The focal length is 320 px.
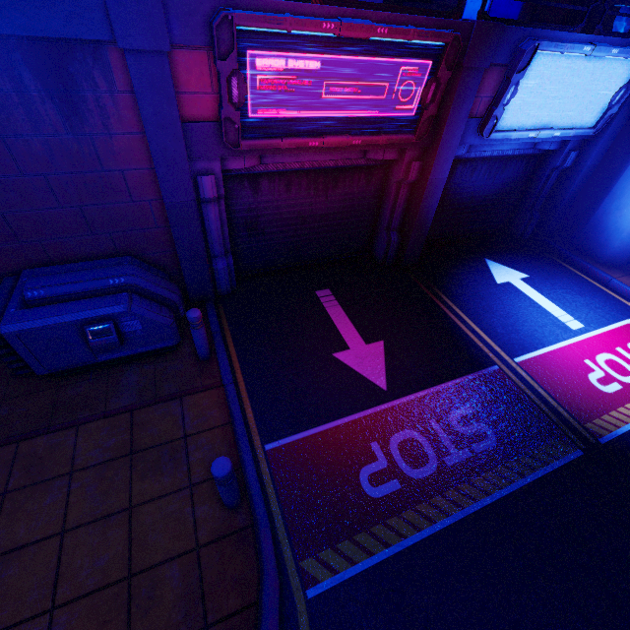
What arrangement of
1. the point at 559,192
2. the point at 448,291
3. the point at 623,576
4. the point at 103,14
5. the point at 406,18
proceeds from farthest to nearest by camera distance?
the point at 559,192, the point at 448,291, the point at 406,18, the point at 623,576, the point at 103,14

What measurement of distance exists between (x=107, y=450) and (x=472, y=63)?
8.46 metres

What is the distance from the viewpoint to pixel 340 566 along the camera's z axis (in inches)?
147

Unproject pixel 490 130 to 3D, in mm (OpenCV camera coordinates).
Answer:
(3597, -3779, 6449)

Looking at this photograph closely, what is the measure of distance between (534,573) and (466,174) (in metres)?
8.23

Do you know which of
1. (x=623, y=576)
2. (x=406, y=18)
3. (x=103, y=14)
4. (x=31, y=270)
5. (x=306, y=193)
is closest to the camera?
(x=103, y=14)

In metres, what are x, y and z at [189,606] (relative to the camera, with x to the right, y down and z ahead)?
(-1.30, 3.02, 3.26)

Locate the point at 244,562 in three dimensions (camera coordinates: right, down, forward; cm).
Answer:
(-79, 279, 355)

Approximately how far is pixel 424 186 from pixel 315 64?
11.6 ft

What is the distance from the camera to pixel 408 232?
25.6ft

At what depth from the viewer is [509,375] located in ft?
19.8

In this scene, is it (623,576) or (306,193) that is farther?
(306,193)

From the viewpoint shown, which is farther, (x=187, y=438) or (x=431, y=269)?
(x=431, y=269)

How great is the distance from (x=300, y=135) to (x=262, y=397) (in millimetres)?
4390

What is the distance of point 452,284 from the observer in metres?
8.05

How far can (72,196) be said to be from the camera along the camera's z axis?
4855 millimetres

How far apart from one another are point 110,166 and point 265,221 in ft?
9.81

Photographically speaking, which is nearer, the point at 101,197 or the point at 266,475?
the point at 266,475

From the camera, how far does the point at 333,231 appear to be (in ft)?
25.8

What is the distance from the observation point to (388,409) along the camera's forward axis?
5.31m

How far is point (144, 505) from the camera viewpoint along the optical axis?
3889 mm

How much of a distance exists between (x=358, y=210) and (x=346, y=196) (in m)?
0.56

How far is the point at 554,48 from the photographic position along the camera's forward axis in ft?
18.1
